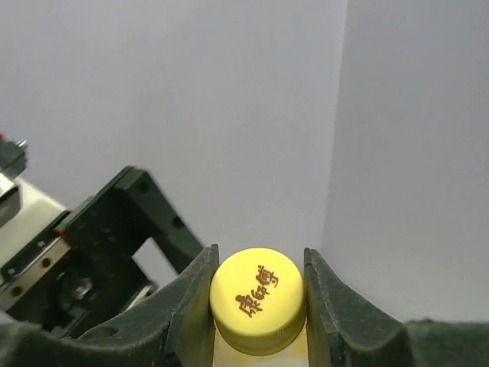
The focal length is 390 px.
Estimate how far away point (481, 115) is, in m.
0.675
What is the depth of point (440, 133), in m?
0.744
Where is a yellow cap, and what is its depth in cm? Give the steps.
Pixel: (256, 294)
Edges: (257, 248), (257, 355)
Apparent size = 355 - 248 = 107 px
Physical size ~ 3.3 cm
Distance from the camera = focal length * physical size / apparent size = 390 * 3.3 / 107 = 12.0 cm
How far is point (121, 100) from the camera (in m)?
0.603
